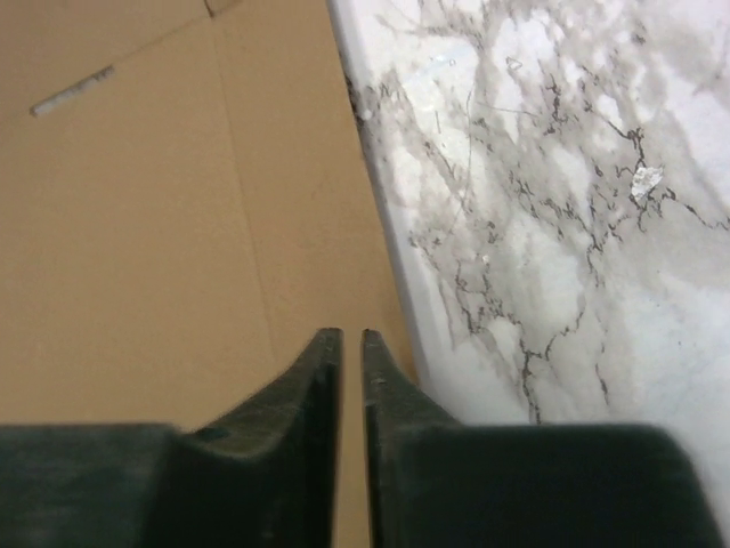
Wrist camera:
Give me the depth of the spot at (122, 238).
243 mm
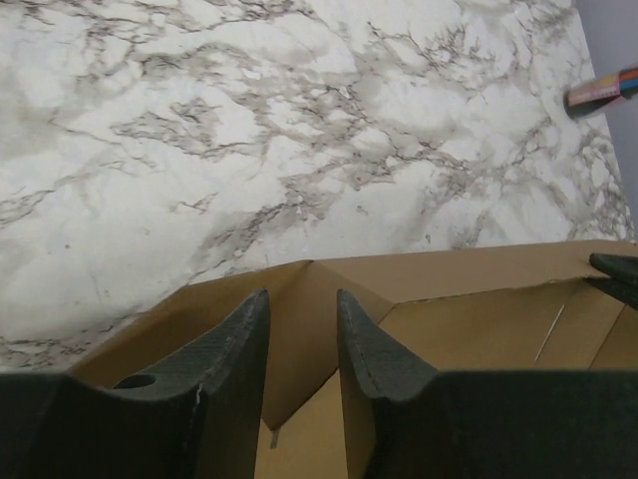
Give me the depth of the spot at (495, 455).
30 mm
